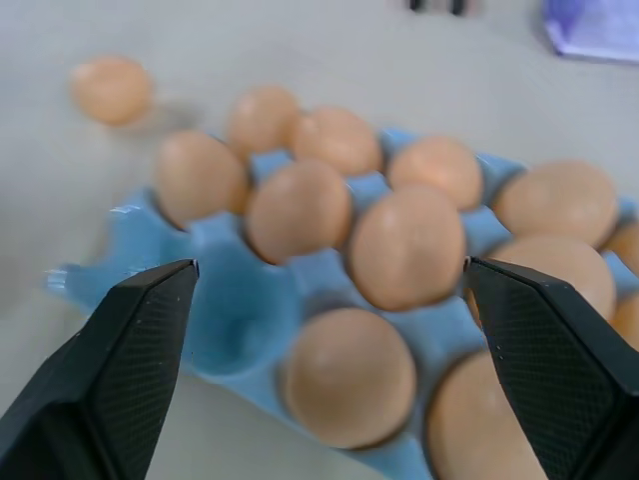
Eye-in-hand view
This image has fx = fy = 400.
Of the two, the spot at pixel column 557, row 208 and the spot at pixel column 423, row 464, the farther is the spot at pixel column 557, row 208.
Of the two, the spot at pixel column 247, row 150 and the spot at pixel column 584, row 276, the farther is the spot at pixel column 247, row 150.
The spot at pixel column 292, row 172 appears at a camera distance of 15.6 centimeters.
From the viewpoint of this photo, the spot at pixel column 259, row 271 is 15.4 centimeters away.
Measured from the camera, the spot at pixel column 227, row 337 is 14.9 centimeters away.
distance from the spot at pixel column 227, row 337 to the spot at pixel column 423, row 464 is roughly 8.0 centimeters
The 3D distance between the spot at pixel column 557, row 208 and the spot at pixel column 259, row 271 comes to 11.8 centimeters.
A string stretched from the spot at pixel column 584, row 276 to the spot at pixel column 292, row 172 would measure 10.7 centimeters.
